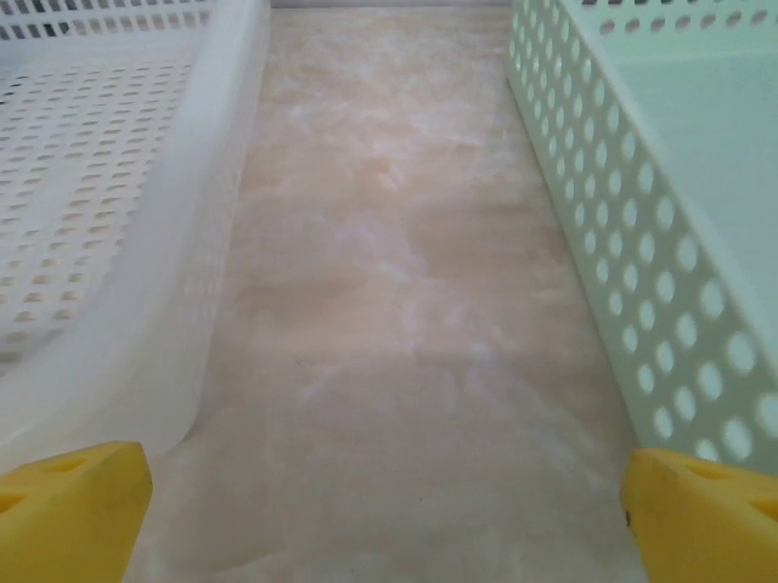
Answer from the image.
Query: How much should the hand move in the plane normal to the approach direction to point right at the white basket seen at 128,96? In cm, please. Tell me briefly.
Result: It's 15.8 cm to the left and 5.4 cm up.
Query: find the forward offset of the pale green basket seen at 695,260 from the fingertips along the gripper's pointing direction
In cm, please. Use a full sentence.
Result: The approach-axis offset between the TCP and the pale green basket seen at 695,260 is 3.9 cm.
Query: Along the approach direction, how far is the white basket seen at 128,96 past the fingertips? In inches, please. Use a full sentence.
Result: Along where the gripper points, the separation between its tips and the white basket seen at 128,96 is 9.6 in.
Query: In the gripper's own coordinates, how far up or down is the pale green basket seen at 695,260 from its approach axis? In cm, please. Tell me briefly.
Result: You'd move 2.9 cm up.
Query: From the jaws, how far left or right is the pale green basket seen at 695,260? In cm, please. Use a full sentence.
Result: Seen from the wrist camera, the pale green basket seen at 695,260 is offset from the fingertips by 7.6 cm to the right.
